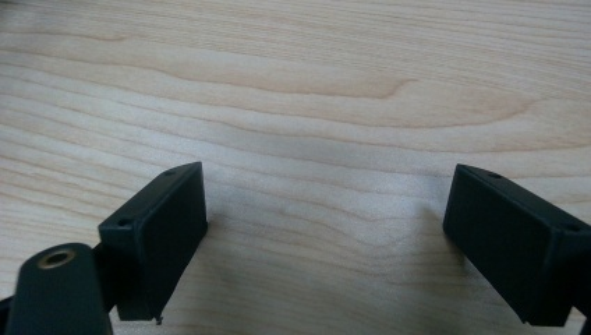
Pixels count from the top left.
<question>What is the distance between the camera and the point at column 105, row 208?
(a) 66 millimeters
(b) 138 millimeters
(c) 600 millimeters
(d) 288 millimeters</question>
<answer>b</answer>
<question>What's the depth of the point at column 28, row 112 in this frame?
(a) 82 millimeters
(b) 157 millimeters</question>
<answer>b</answer>
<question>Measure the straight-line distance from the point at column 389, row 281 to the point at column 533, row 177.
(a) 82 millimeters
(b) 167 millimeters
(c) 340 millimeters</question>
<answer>a</answer>
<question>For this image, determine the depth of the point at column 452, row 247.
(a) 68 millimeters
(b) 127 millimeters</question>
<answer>b</answer>
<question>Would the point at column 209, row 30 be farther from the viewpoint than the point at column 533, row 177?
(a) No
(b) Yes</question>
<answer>b</answer>
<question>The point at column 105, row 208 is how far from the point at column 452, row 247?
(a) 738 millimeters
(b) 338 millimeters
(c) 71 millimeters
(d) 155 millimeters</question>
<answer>d</answer>
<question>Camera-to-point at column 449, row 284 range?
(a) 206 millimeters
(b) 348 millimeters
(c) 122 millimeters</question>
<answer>c</answer>
